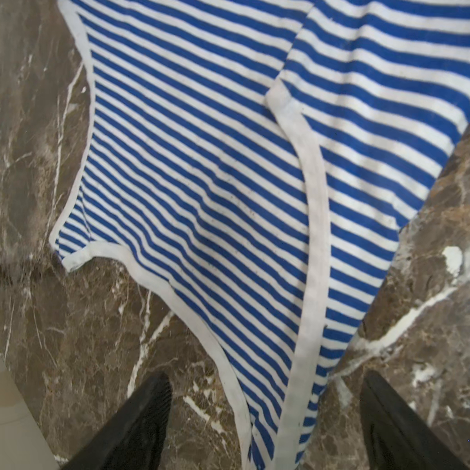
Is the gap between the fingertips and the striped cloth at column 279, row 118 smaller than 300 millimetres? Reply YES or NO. YES.
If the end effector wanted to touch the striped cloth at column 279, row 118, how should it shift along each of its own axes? Right 9 millimetres; up 75 millimetres; forward 99 millimetres.
